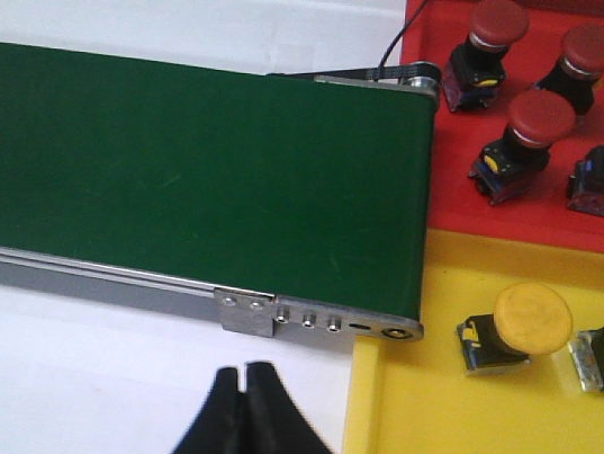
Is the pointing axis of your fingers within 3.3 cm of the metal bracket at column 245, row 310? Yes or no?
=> no
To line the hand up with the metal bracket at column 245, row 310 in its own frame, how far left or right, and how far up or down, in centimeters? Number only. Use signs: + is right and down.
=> (-0.1, 7.0)
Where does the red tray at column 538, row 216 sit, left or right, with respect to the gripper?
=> right
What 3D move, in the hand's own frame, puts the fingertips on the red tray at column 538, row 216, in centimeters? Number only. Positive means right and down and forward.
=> (20.1, 3.8, 27.4)
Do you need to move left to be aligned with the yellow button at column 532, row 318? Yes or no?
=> no
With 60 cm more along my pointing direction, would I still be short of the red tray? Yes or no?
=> no
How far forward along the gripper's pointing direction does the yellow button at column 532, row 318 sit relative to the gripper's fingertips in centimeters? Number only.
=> 15.6
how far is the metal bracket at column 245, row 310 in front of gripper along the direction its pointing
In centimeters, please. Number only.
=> 19.1
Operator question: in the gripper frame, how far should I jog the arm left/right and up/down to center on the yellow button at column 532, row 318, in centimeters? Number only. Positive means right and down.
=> (14.3, 5.6)
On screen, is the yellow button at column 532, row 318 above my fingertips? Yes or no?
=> yes
